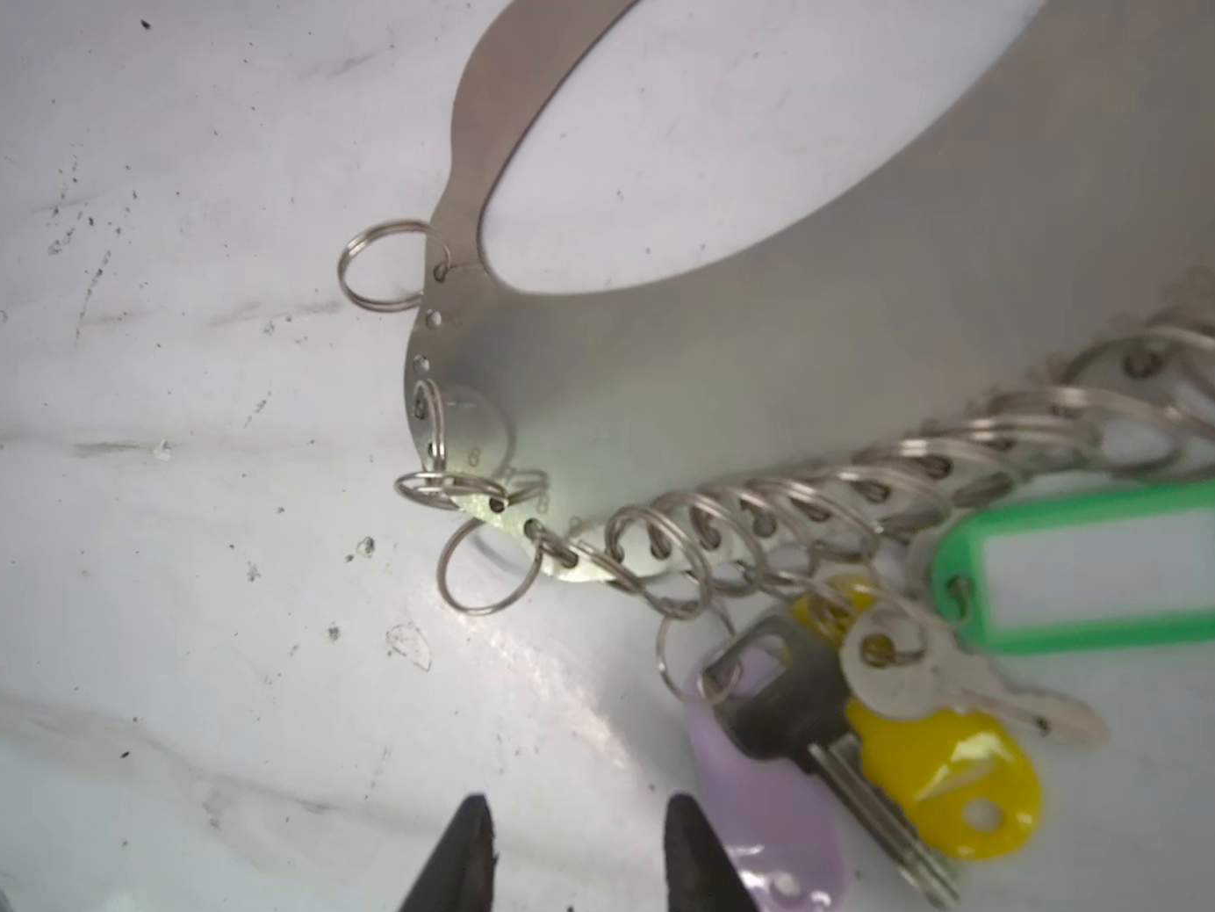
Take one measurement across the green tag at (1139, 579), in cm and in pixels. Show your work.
Real size ≈ 2.2 cm
Opposite edges: (1128, 491), (1148, 644)
Size in pixels = √((1148 - 1128)² + (644 - 491)²) = 154 px
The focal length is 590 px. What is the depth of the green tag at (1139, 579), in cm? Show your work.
Distance = focal length · real size / size in pixels = 590 · 2.2 / 154 = 8.4 cm
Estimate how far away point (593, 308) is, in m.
0.119
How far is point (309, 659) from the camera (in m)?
0.150
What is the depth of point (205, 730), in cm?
16.6
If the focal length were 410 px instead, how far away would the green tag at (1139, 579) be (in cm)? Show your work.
Distance = focal length · real size / size in pixels = 410 · 2.2 / 154 = 5.9 cm
